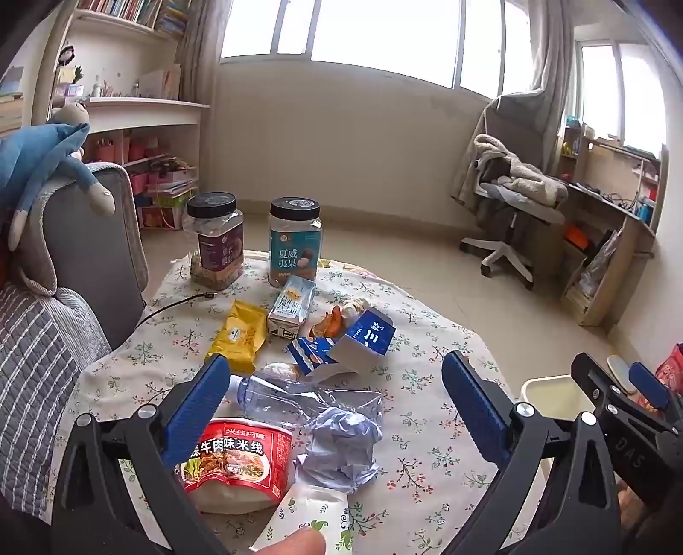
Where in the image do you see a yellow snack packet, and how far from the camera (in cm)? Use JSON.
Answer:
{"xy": [239, 337], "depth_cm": 36.4}

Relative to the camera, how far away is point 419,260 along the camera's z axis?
54.04 inches

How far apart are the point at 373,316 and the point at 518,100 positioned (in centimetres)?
188.3

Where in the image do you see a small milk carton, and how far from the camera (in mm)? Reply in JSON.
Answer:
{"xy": [290, 312], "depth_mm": 404}

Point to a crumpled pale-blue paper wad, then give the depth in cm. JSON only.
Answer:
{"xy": [346, 448], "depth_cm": 19.8}

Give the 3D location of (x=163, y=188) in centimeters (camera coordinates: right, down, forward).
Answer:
(-94.9, -51.6, 115.0)

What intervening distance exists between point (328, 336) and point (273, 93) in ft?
5.055

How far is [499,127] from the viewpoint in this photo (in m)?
1.226

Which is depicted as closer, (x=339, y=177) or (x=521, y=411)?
(x=521, y=411)

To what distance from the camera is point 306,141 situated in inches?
57.00

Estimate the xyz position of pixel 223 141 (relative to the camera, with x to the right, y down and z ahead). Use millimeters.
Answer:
(-719, -895, 1388)

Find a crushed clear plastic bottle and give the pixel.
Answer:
(290, 397)

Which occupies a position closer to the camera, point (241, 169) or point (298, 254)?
point (298, 254)

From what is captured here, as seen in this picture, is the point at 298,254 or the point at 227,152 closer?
the point at 298,254

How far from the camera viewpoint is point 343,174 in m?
1.568

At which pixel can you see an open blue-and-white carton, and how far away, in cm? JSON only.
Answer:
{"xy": [363, 342], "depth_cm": 31.5}

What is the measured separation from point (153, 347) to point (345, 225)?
1478mm

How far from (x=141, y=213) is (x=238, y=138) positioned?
774 millimetres

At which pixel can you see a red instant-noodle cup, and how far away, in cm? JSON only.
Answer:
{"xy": [239, 461], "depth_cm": 17.5}

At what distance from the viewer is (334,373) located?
33.0cm

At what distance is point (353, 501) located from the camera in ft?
0.644

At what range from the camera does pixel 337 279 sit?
1.823ft

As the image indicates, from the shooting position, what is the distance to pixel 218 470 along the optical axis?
16.2cm
